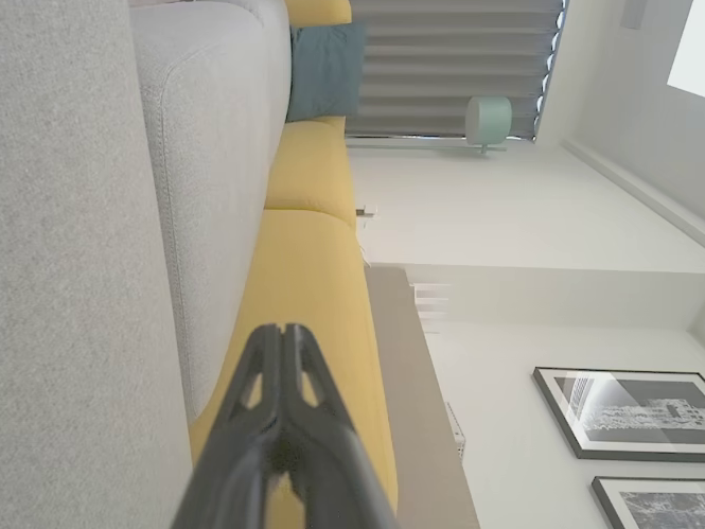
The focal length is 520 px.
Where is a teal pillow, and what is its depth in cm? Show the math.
Location: (328, 46)
Endpoints: (323, 114), (329, 26)
Size in the image = sqrt((329 - 323)^2 + (114 - 26)^2) = 88 px
True size ≈ 42.2 cm
Depth = focal length * true size / size in the image = 520 * 42.2 / 88 = 249.4 cm
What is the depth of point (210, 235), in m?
0.727
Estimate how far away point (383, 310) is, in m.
1.801
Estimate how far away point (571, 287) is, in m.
2.097
